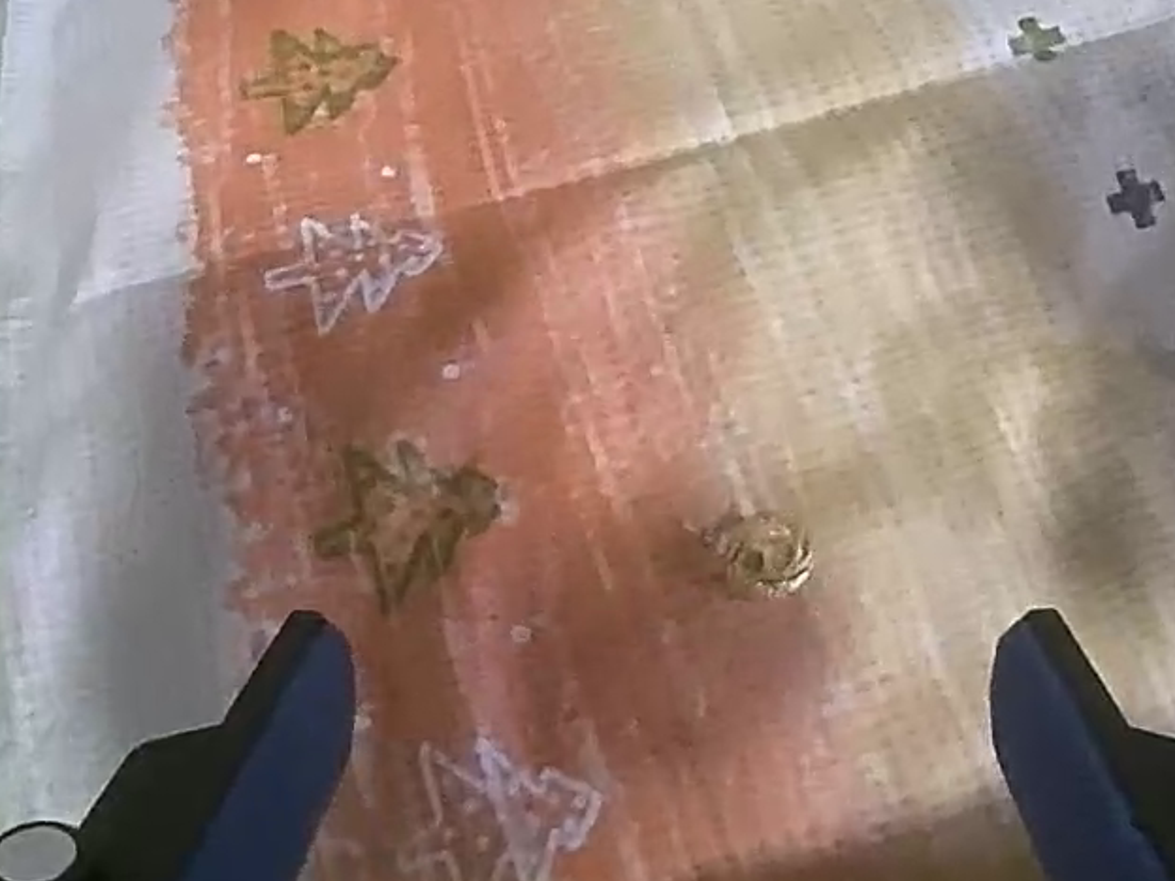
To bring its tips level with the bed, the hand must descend 9.6 cm.
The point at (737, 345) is 0.0 cm above the bed.
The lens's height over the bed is 22.7 cm.
